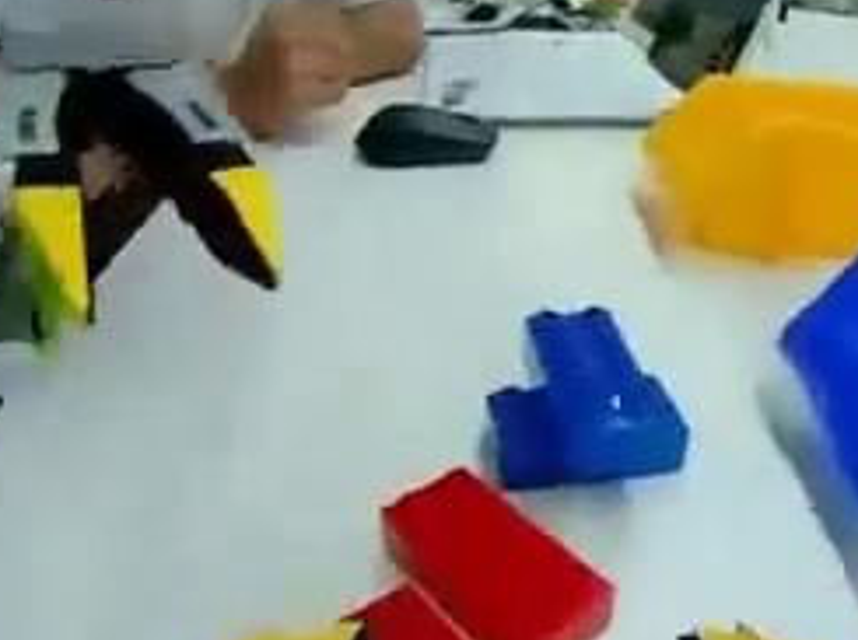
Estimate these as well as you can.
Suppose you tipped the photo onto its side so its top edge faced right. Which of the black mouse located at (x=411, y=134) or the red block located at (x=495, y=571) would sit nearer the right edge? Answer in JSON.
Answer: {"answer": "the black mouse"}
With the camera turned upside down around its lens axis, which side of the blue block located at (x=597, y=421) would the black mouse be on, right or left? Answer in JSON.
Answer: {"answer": "right"}
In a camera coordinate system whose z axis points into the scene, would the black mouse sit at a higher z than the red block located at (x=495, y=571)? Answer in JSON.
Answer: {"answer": "yes"}
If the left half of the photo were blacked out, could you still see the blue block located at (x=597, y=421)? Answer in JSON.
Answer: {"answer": "yes"}
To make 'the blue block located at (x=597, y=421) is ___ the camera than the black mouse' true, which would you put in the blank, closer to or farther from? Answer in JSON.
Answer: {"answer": "closer to"}
